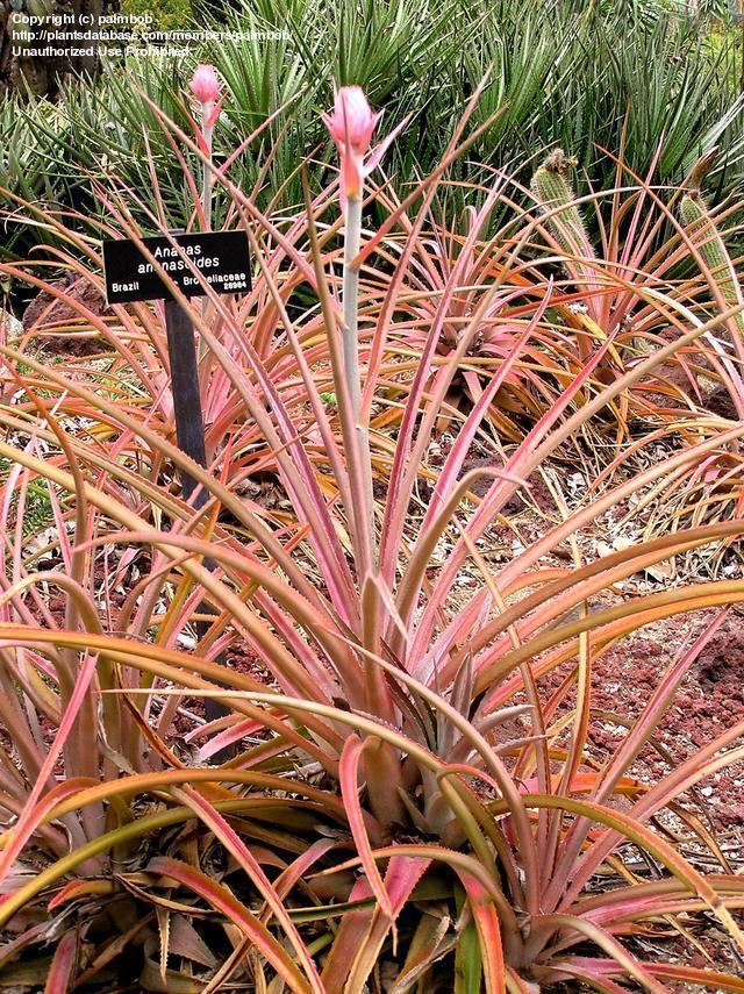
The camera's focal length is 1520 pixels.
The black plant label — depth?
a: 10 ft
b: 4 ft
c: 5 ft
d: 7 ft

c: 5 ft

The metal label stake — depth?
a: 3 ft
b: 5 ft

b: 5 ft

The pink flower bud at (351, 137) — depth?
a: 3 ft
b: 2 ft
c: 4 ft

c: 4 ft

